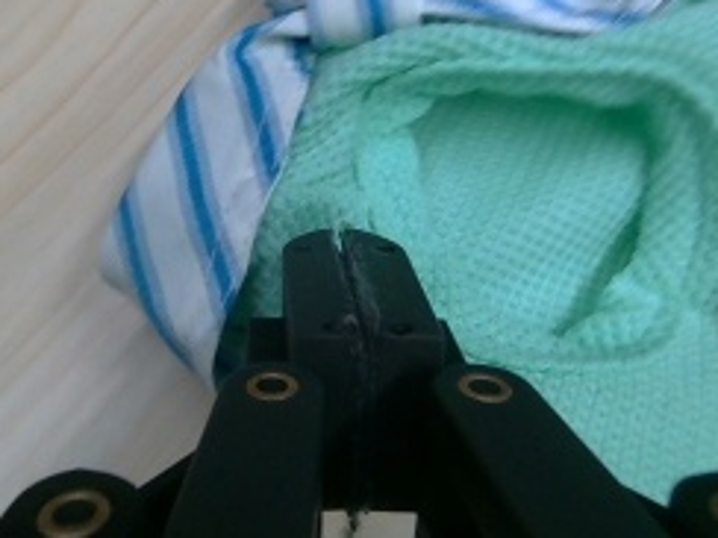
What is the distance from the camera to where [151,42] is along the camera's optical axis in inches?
5.94

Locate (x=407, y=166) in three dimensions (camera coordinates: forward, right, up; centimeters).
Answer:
(12.5, 0.9, 2.0)

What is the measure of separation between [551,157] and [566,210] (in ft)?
0.040

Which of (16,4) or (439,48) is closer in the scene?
(439,48)

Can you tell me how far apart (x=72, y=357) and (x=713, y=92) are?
136mm

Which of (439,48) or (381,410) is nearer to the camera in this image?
(381,410)

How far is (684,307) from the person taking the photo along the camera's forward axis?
12.3 cm

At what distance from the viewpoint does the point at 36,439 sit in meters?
0.123

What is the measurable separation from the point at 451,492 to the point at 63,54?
0.448 feet

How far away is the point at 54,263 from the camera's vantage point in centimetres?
13.3

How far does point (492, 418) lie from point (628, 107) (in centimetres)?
9.1

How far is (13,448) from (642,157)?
0.456ft

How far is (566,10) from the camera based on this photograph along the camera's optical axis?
0.444 feet

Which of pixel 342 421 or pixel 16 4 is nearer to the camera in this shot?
pixel 342 421

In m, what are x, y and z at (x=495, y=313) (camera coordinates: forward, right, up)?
(0.122, 0.025, -0.008)

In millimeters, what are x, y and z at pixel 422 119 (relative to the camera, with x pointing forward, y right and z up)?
(133, 13, 31)

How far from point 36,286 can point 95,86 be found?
0.166 ft

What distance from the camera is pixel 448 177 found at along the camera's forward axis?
0.128m

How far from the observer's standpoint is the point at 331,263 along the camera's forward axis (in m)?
0.092

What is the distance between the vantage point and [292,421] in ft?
0.215

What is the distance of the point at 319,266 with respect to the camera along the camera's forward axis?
0.092 metres

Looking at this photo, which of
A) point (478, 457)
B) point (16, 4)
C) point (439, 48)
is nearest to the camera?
point (478, 457)

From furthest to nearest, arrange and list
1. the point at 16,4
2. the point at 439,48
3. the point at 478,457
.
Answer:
the point at 16,4, the point at 439,48, the point at 478,457
